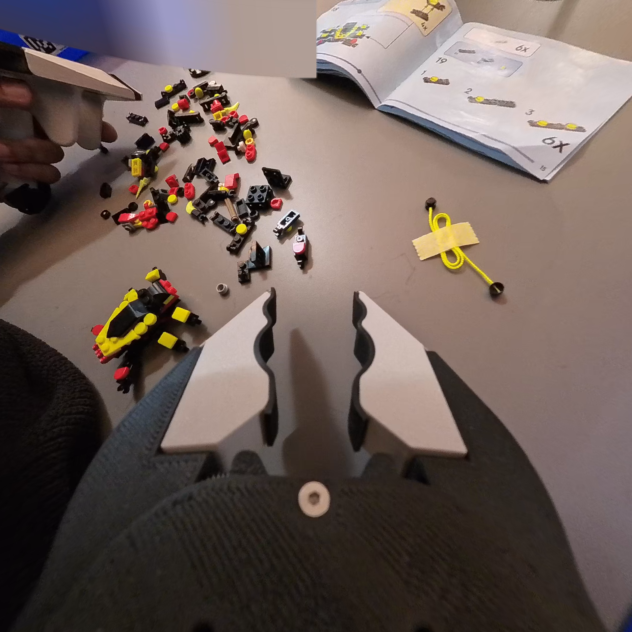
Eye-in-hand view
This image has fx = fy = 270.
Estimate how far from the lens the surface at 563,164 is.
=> 15.6 centimeters.
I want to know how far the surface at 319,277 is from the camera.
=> 17.4 centimeters.
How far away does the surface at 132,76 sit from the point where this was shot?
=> 32.4 centimeters.
